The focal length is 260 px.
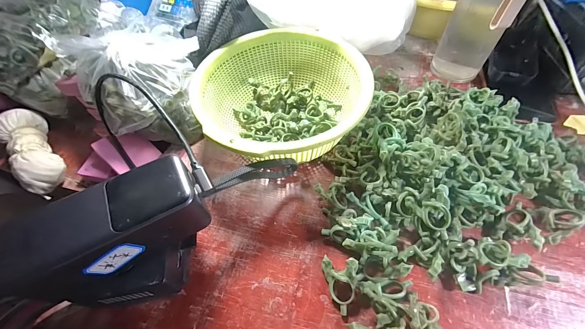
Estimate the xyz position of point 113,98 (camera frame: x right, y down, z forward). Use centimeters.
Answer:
(-20.0, -7.3, 29.2)

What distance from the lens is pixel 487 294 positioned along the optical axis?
0.231 meters

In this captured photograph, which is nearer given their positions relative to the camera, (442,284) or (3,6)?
(442,284)

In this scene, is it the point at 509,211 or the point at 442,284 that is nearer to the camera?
the point at 442,284

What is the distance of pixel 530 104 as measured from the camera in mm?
384

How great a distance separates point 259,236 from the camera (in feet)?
0.889

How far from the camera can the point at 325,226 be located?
0.274m

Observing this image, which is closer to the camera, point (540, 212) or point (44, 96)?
point (540, 212)

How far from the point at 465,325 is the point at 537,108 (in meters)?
0.339

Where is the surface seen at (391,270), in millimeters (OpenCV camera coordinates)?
(85, 91, 225)

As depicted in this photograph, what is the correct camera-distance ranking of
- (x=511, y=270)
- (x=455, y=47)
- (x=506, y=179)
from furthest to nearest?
1. (x=455, y=47)
2. (x=506, y=179)
3. (x=511, y=270)

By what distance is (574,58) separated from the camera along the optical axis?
318 mm

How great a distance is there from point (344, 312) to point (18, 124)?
1.637 feet

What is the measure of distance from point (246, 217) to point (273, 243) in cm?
4.2

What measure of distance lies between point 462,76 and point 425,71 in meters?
0.050

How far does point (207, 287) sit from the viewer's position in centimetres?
24.6

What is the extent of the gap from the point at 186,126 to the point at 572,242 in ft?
1.402

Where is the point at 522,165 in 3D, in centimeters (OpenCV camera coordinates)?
(22.2, 0.1, 25.3)

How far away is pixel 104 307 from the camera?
0.240 metres

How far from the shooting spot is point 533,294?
229mm

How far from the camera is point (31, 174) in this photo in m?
0.317

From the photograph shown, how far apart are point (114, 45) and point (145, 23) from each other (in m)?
0.085

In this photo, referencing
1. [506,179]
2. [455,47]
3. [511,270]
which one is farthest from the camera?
[455,47]
